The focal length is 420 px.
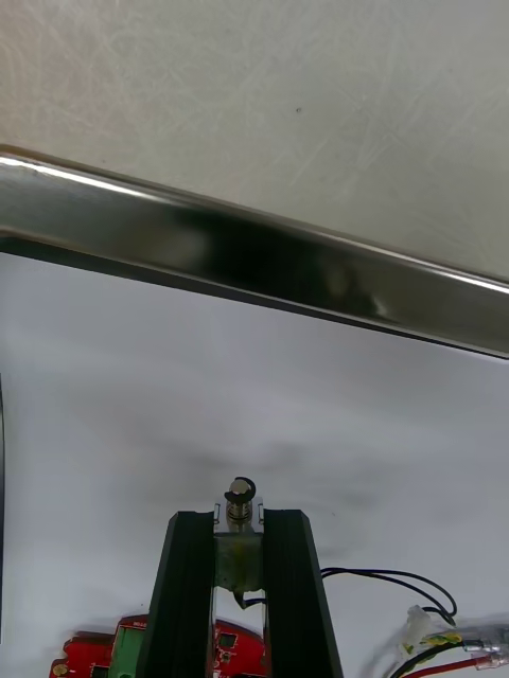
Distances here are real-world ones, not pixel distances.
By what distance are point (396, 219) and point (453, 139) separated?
0.062 ft

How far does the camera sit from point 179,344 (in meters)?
0.10

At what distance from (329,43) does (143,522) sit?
130 millimetres

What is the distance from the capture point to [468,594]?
0.475 ft

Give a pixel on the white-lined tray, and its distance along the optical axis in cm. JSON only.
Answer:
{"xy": [266, 266], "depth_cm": 6.4}

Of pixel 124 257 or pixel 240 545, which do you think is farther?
pixel 240 545

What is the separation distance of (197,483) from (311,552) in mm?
40

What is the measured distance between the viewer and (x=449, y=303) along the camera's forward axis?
6.7cm

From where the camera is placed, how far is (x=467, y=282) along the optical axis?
0.216ft

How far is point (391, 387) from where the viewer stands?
0.11 metres

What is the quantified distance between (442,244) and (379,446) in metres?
0.06

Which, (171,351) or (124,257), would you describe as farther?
(171,351)

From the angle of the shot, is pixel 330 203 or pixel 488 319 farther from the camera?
pixel 330 203

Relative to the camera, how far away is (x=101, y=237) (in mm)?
62

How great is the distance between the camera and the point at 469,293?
6.7 centimetres

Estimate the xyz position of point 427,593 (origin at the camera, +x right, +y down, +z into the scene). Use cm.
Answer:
(6.4, 9.3, 14.4)

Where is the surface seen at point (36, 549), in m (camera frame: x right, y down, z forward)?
(-0.065, 0.069, 0.128)

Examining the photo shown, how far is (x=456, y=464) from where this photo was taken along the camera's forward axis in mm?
119
